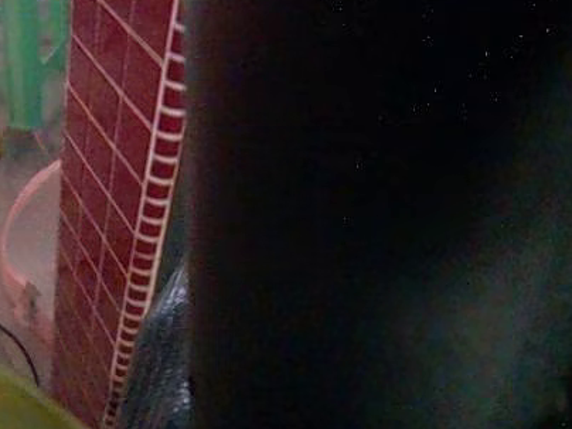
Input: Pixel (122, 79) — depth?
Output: 36.7 centimeters
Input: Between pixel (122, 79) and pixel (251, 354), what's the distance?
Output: 33.8 centimeters
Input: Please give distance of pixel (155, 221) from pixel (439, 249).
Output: 35.8 centimeters
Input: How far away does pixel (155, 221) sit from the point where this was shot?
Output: 39.7 centimeters
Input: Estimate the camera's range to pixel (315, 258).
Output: 5.6 centimeters
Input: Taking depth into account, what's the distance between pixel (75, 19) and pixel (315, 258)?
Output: 39.4 centimeters
